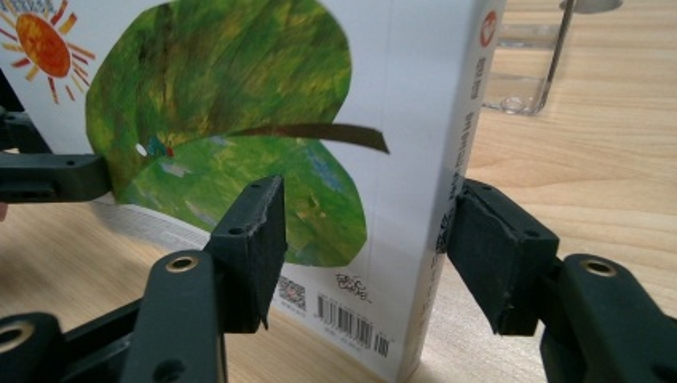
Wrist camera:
Input: What's the camera's distance to the surface at (390,110)? In cm, please.
Output: The camera sees the surface at (390,110) at a depth of 7.0 cm.
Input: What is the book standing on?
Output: A light wooden surface
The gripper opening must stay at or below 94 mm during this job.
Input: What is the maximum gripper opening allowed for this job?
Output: The maximum gripper opening allowed is 94 mm.
Input: What's the z-distance of the barcode at (352,324) from the camera? In cm, please.
Output: The distance from the camera to the barcode at (352,324) comes out to 11.3 cm.
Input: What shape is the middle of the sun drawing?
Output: Round, slightly oval
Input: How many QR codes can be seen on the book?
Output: There is one QR code on the book.
